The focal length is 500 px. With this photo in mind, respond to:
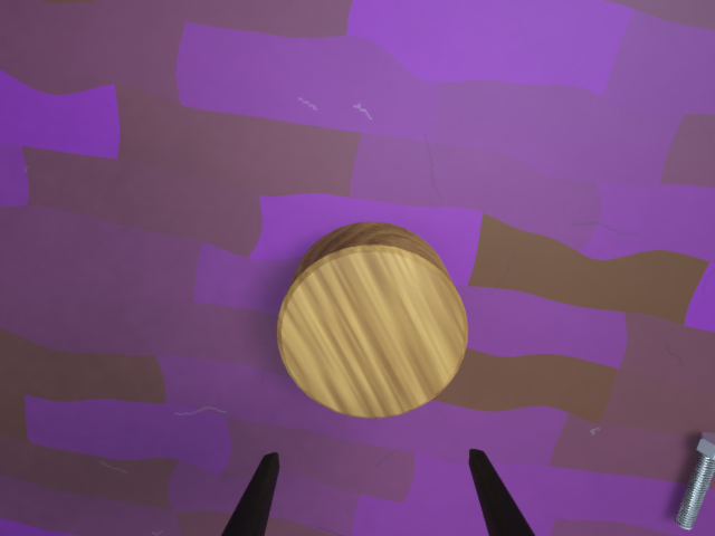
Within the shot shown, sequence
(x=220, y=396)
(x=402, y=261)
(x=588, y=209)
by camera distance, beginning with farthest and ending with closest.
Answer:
(x=220, y=396)
(x=588, y=209)
(x=402, y=261)

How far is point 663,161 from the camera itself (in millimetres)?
150

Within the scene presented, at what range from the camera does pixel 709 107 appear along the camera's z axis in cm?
14.5

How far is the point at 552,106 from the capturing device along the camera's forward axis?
146 millimetres

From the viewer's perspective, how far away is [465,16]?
0.14 metres

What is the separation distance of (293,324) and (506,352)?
79mm

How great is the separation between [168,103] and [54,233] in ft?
0.19

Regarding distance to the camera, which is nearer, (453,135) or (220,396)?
(453,135)

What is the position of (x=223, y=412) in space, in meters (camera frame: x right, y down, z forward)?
(-0.049, 0.053, 0.180)

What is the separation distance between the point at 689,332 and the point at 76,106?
0.687 feet

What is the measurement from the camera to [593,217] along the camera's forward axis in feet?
0.51

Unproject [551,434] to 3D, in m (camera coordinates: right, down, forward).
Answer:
(0.071, 0.061, 0.181)

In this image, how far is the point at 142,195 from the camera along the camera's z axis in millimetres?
156

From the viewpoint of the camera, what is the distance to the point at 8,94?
5.79 inches

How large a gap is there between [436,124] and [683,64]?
7.2cm

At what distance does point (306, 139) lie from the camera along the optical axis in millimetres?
150

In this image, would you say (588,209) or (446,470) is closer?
(588,209)
